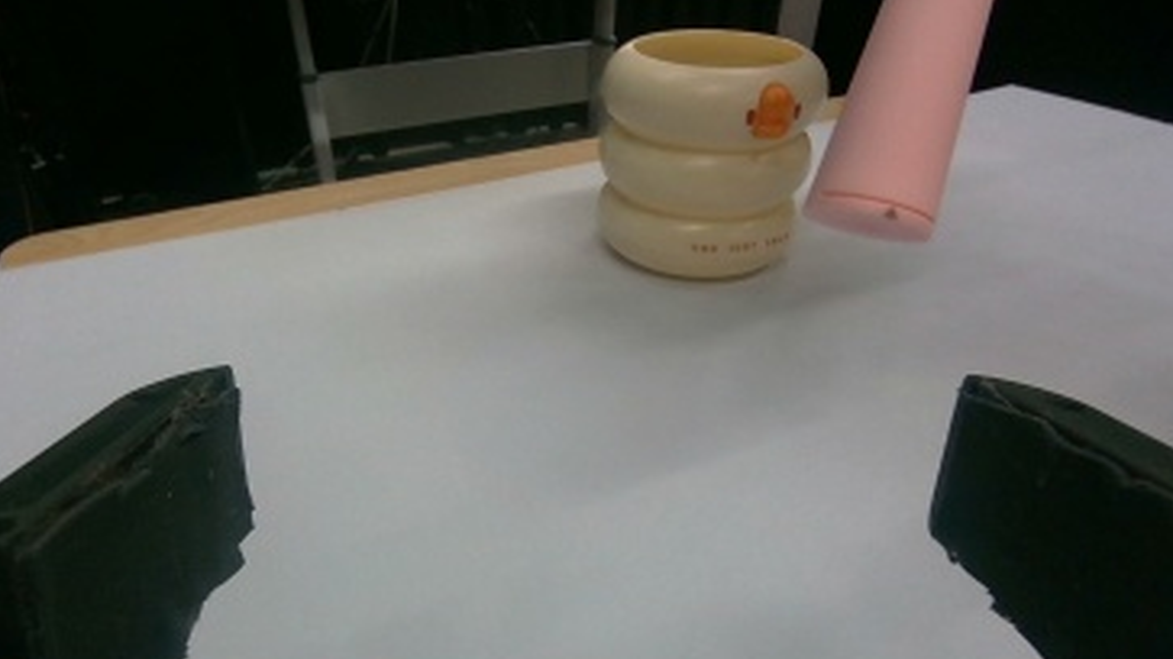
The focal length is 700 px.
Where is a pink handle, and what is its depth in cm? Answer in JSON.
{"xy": [935, 33], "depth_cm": 19.0}
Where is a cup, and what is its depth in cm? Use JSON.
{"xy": [712, 92], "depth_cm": 29.4}
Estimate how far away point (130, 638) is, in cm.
6.5
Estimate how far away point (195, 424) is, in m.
0.076
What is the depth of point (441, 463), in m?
0.248
